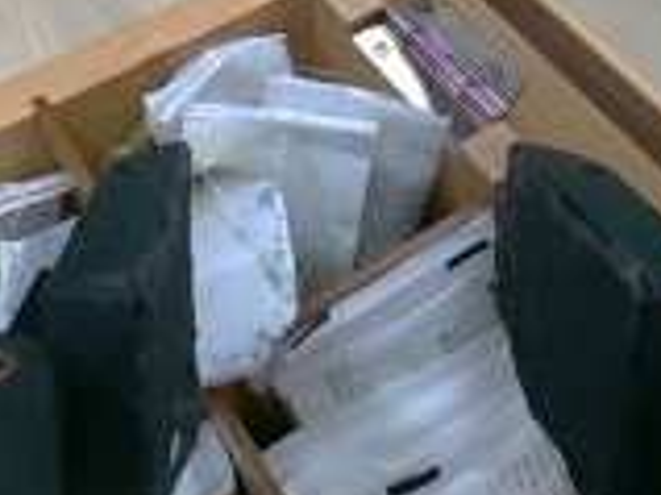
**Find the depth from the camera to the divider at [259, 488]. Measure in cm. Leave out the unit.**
15.4

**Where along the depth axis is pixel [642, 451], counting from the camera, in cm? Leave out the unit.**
7.6

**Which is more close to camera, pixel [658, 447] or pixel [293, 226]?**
pixel [658, 447]

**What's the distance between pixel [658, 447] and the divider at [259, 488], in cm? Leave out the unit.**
9.0

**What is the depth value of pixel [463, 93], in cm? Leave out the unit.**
19.1

